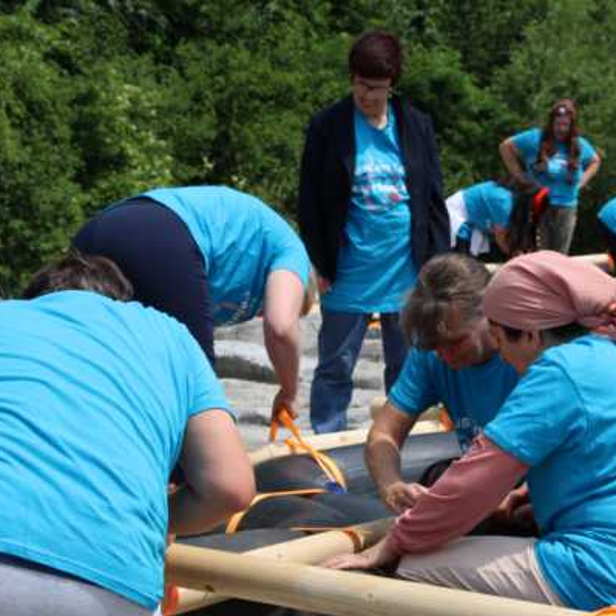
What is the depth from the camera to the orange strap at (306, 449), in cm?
506.6
